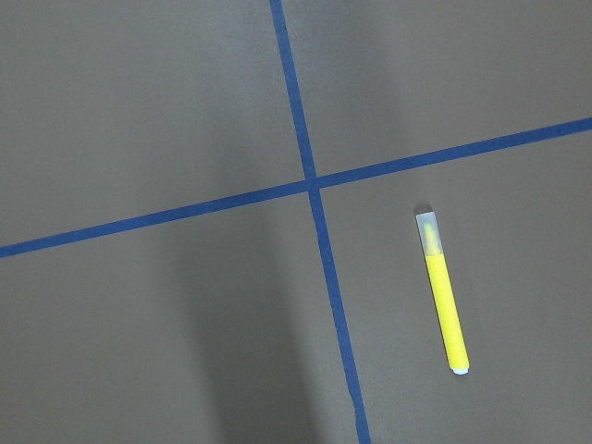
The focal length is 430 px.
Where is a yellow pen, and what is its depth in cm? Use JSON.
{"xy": [455, 347], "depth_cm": 34.8}
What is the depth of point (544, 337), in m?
0.35
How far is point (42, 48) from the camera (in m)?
0.40
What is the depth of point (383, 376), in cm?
36.2
